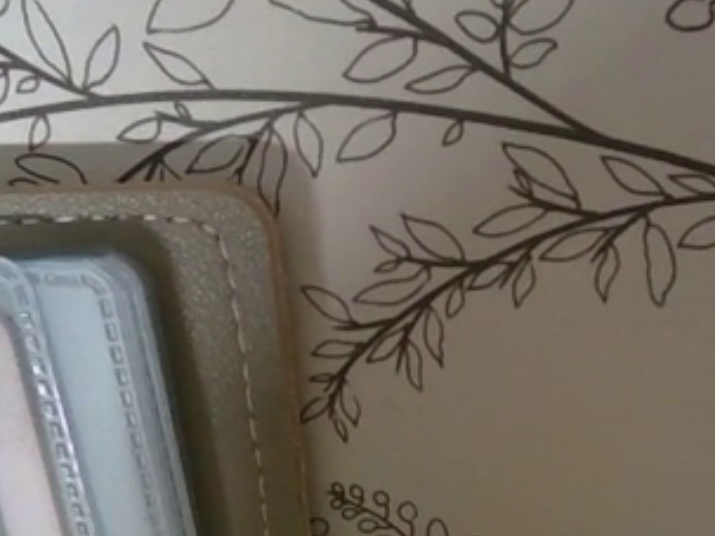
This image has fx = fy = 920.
* **the point at column 291, row 38 camera distance (m):** 0.08
* **Euclidean the point at column 140, row 244–the point at column 291, row 38 (m):** 0.02
* **the point at column 140, row 244 camera depth (m):** 0.08
* **distance from the point at column 317, row 319 to the point at column 83, row 93 (m):** 0.03
